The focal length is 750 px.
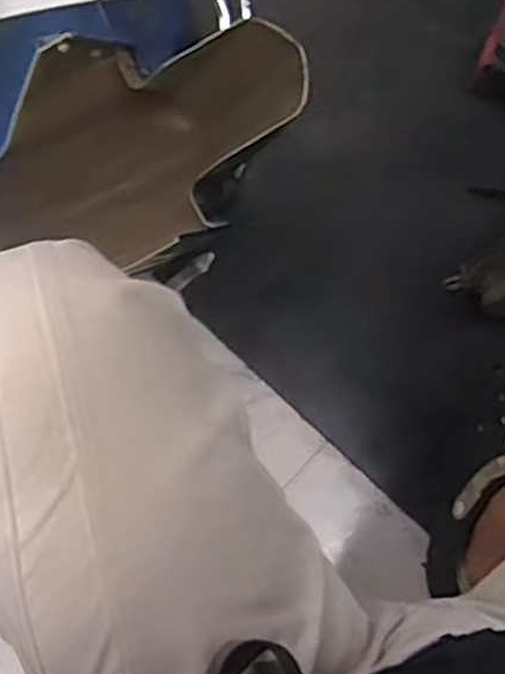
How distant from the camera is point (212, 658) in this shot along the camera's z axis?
394 millimetres

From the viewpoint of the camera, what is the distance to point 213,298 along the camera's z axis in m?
0.910

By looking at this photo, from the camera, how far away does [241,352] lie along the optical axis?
90.8 centimetres

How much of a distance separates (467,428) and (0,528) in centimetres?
57.4

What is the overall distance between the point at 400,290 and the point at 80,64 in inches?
18.36

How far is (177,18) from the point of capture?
98.6 centimetres

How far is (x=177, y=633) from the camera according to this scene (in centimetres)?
38.3

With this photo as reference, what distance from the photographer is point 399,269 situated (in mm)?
948

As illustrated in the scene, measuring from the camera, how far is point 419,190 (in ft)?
3.047

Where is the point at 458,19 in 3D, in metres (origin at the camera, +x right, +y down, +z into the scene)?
(0.281, -0.443, 1.077)

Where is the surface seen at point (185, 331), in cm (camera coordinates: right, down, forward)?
(-4.0, -0.3, 43.4)

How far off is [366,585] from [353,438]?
15.4 centimetres

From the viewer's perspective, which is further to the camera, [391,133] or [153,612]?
[391,133]

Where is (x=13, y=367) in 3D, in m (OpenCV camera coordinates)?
(-0.119, 0.015, 0.360)

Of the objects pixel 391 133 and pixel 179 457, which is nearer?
pixel 179 457

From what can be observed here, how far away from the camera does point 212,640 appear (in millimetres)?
391

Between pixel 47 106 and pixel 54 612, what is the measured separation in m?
0.537

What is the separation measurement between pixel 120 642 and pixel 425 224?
67.9 cm

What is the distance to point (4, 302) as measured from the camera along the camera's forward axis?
14.45 inches

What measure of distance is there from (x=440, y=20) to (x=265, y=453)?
2.180ft
